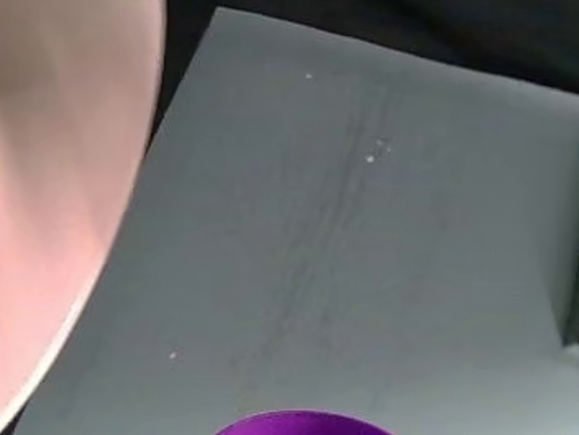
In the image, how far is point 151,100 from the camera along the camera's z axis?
0.642ft

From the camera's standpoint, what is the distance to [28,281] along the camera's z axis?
19.4 centimetres

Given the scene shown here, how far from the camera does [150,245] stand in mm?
773

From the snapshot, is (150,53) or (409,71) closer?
(150,53)

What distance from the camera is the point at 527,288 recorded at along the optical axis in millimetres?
806

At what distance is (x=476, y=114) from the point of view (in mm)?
884

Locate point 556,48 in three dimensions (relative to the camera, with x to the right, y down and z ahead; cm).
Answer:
(33.3, -21.1, 82.5)

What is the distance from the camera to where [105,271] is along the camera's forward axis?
75.6 centimetres

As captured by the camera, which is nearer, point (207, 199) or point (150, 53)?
point (150, 53)

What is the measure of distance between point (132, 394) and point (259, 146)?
343 millimetres

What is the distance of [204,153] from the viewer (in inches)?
32.38

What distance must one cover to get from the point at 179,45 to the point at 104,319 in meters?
0.378

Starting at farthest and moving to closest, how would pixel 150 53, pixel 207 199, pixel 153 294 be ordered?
pixel 207 199 → pixel 153 294 → pixel 150 53

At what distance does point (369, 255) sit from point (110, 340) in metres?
0.325

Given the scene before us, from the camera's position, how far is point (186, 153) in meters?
0.821

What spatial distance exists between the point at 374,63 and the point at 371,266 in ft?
0.955

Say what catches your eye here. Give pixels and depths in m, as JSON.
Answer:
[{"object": "bowl", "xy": [0, 255], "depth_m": 0.193}]

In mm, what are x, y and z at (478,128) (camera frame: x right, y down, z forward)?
(251, -118, 877)
